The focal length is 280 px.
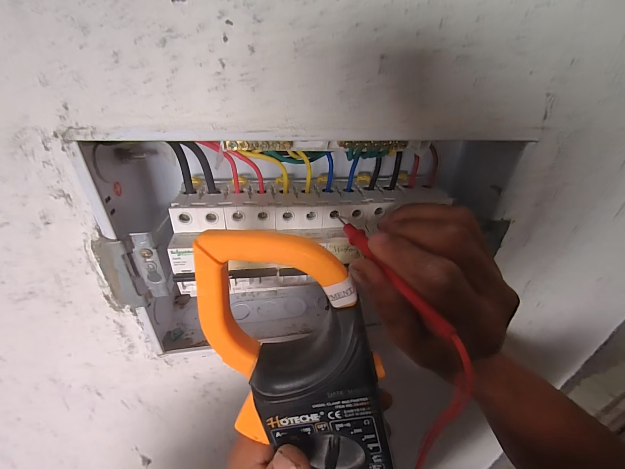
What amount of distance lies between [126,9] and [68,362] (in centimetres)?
25.3

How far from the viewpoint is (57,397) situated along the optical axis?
243mm

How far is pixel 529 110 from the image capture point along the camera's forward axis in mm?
177

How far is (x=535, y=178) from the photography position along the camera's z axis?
20.9cm

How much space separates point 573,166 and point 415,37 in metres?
0.162

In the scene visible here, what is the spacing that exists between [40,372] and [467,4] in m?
0.384

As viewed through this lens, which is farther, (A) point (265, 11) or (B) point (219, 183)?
(B) point (219, 183)

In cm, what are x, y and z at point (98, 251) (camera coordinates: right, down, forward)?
(-13.5, 1.1, 17.6)

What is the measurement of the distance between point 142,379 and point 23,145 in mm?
207

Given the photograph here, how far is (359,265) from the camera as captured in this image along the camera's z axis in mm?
168

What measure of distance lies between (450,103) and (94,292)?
263 mm

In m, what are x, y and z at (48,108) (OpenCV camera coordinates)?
(-0.127, -0.061, 0.134)

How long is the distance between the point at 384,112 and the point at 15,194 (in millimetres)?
210

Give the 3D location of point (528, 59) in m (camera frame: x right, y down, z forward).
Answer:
(0.125, -0.101, 0.161)

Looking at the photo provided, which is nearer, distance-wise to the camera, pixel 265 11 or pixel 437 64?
pixel 265 11

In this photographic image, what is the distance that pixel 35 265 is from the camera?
6.89 inches

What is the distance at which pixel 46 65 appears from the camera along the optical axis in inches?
4.93

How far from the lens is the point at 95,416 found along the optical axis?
26.8 centimetres

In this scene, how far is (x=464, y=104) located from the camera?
0.168 m

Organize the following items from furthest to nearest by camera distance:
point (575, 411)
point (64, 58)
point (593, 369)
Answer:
point (593, 369), point (575, 411), point (64, 58)

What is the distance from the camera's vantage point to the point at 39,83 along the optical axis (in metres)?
0.128

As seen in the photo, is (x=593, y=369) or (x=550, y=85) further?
(x=593, y=369)

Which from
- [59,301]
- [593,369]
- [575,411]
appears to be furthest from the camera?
[593,369]
